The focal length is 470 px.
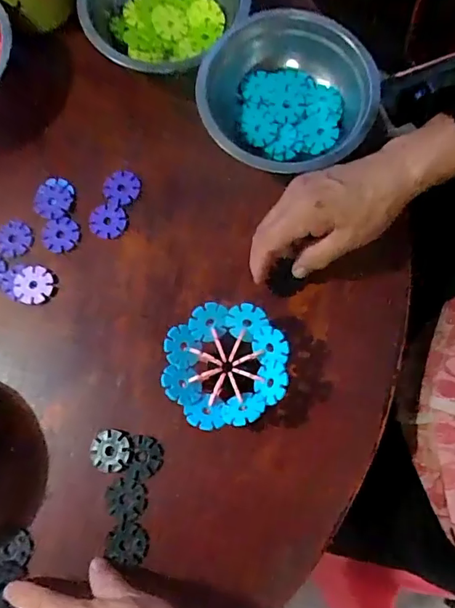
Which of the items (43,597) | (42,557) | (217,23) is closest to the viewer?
(43,597)

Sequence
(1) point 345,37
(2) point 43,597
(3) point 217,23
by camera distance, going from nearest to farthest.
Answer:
1. (2) point 43,597
2. (1) point 345,37
3. (3) point 217,23

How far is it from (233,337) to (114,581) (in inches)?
7.45

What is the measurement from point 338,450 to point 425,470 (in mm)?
97

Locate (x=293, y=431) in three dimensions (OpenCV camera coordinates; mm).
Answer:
(52, 100, 358)

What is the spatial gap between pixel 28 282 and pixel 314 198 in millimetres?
244

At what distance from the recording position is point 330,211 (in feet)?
1.06

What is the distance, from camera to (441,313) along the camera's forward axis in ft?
1.33

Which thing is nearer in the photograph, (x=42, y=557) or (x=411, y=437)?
(x=42, y=557)

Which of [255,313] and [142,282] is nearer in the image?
[255,313]

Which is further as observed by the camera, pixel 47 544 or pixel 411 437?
pixel 411 437

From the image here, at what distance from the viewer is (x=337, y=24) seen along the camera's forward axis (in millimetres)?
389

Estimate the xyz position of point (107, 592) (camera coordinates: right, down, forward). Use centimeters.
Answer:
(-8.1, 19.5, 31.3)

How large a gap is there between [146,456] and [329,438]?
5.61 inches

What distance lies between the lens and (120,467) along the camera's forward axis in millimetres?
358

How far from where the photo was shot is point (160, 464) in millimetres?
358

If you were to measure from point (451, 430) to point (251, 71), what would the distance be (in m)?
0.34

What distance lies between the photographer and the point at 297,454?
354 mm

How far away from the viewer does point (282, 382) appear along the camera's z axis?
1.082ft

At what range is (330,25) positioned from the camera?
39.2 cm

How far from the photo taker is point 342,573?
0.46 m

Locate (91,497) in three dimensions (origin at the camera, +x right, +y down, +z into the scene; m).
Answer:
(-0.103, 0.147, 0.356)

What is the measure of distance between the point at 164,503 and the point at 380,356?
0.20m
